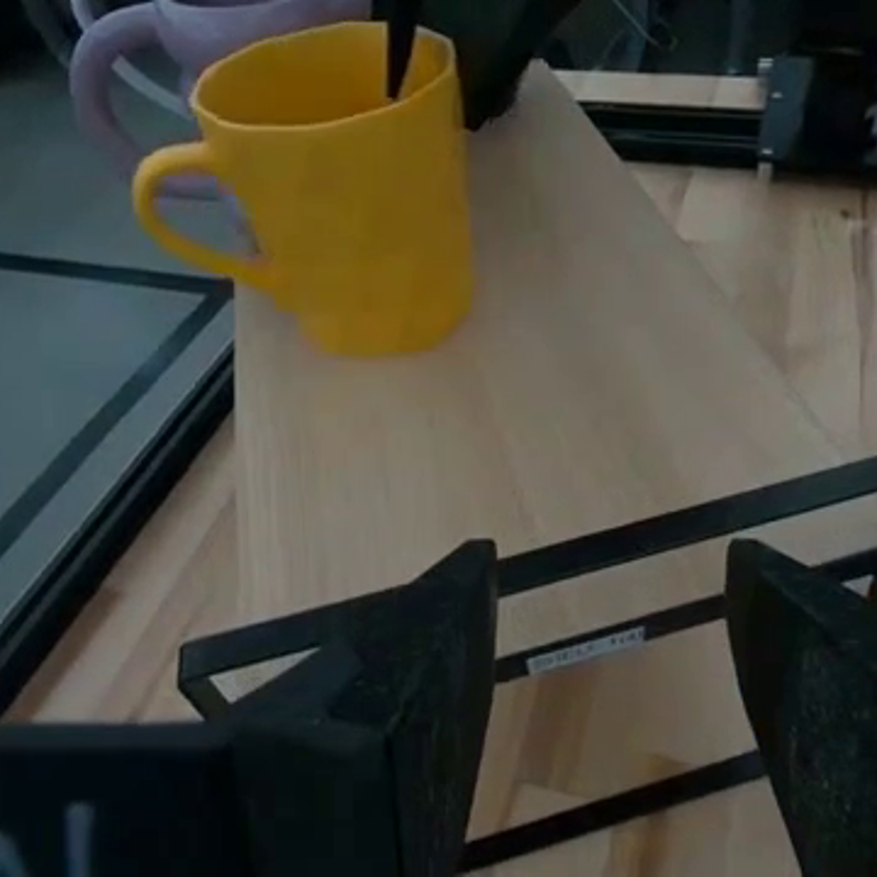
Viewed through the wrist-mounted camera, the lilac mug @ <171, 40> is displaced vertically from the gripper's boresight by 0.099 m up.
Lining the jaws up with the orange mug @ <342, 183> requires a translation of 0.076 m to the left and 0.048 m up.
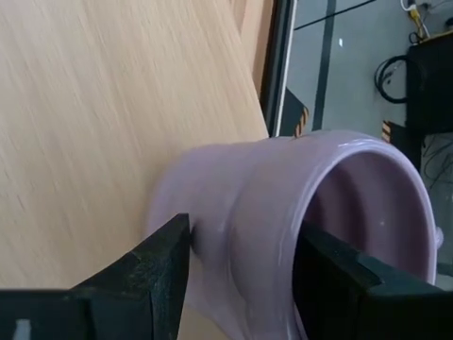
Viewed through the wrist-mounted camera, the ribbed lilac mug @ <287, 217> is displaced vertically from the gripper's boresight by 0.015 m up.
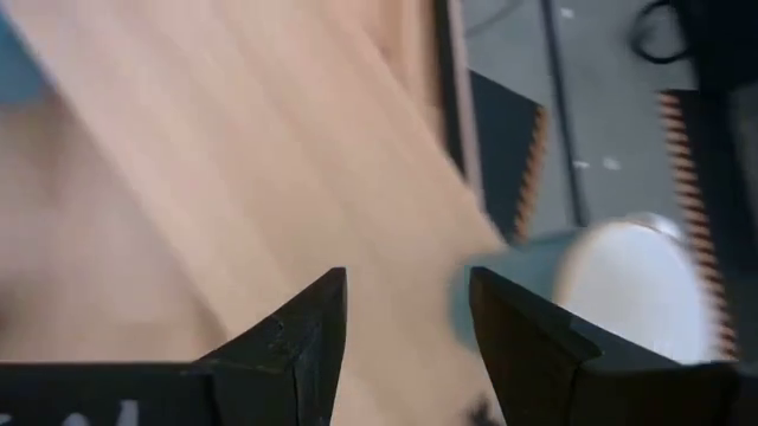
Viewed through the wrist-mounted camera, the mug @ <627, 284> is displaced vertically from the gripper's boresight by 0.048 m down.
